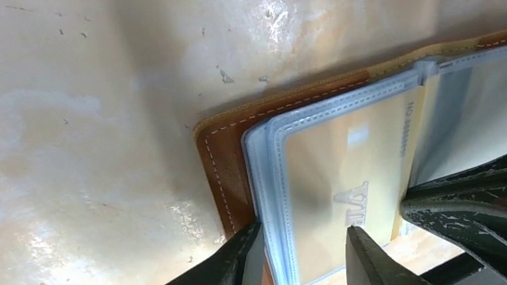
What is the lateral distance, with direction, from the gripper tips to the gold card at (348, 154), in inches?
Right by 0.6 inches.
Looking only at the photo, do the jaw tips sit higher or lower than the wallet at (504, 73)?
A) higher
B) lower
B)
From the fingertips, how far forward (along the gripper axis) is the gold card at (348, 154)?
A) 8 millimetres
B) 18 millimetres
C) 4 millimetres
B)
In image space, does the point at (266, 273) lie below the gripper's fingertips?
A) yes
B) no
A)
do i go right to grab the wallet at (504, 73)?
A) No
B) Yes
B)
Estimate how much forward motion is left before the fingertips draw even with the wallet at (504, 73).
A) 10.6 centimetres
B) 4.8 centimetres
B)
